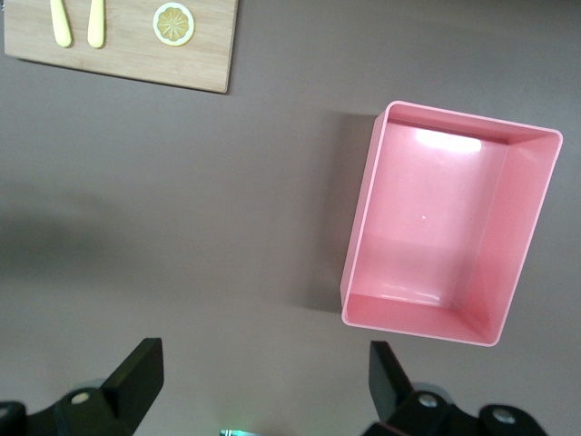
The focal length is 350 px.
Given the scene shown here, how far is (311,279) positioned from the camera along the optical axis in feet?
2.00

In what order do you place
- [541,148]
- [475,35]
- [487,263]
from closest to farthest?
[541,148]
[475,35]
[487,263]

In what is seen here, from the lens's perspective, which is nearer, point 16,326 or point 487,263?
point 487,263

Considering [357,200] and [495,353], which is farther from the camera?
[495,353]

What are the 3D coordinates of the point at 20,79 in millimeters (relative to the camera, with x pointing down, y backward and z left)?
(-216, -538, 421)

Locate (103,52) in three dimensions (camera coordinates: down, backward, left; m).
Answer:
(-0.249, -0.518, 0.283)

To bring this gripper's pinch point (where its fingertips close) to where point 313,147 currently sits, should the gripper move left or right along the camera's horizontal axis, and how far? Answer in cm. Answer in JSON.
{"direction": "right", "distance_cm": 4.4}

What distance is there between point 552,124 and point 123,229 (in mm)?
717

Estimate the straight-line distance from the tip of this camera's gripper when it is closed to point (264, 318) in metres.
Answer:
0.48

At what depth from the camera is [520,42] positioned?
525 millimetres

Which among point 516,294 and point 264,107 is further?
point 516,294

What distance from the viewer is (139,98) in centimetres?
54.4

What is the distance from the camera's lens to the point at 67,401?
10.2 centimetres

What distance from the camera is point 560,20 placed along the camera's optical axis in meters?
0.52

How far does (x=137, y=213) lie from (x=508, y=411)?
58.5 centimetres

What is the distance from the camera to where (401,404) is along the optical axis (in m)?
0.11

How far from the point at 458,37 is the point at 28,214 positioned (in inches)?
29.32

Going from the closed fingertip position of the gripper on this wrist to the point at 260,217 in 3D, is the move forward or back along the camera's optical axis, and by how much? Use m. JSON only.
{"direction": "forward", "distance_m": 0.421}

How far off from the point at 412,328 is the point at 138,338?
47.6 centimetres

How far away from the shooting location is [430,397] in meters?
0.10

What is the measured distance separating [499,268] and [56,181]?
72.3cm

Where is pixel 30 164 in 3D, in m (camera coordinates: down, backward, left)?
(-0.089, -0.565, 0.427)

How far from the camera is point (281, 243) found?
59.4 cm

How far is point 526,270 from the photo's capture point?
1.975 ft

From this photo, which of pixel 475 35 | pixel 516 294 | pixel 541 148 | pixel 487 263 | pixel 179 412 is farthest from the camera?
pixel 179 412

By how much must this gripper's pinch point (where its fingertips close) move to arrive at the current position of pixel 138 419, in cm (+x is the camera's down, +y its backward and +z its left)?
(1.2, 3.9, 4.5)

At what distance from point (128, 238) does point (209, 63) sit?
31.5 centimetres
